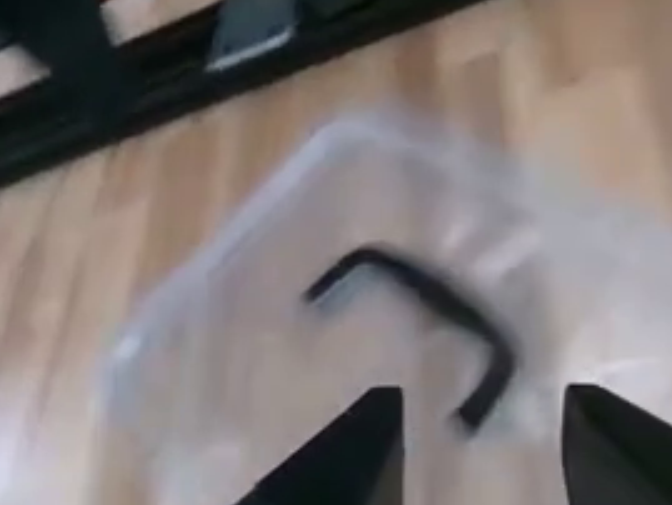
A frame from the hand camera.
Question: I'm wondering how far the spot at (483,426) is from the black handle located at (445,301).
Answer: Roughly 51 millimetres.

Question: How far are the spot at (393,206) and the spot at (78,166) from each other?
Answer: Roughly 226 millimetres.

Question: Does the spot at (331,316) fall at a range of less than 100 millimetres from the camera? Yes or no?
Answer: No.

